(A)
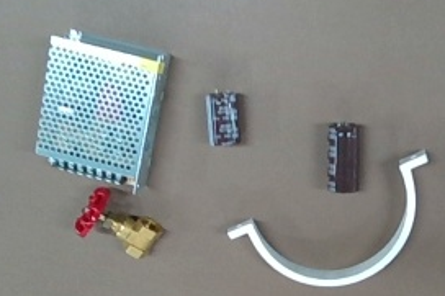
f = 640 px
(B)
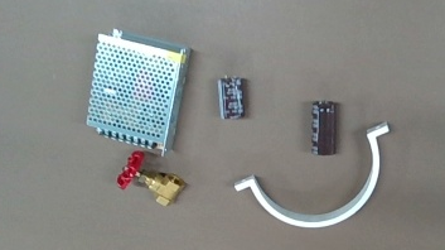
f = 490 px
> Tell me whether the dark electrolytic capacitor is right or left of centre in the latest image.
Right
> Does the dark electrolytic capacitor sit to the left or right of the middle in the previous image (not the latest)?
Right
